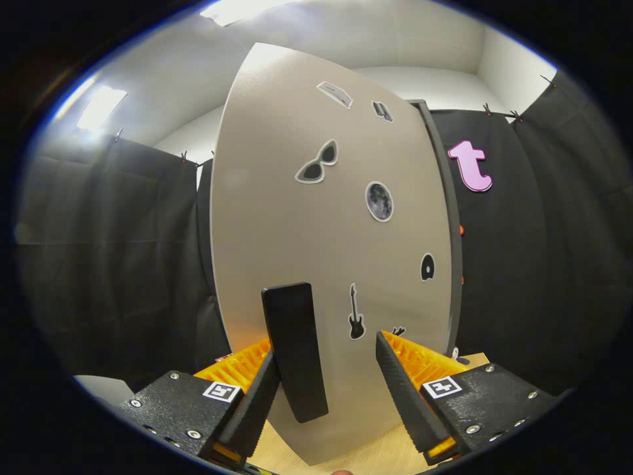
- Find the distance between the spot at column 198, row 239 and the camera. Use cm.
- Somewhere near 120.7cm.
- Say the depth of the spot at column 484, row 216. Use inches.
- The spot at column 484, row 216 sits about 27.9in away.
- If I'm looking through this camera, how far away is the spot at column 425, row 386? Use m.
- Its depth is about 0.061m.
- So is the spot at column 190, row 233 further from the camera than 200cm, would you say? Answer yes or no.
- no
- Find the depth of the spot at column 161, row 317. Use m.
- Depth: 0.849m.
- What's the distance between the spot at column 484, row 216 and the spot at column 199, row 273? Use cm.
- Somewhere around 152.4cm.
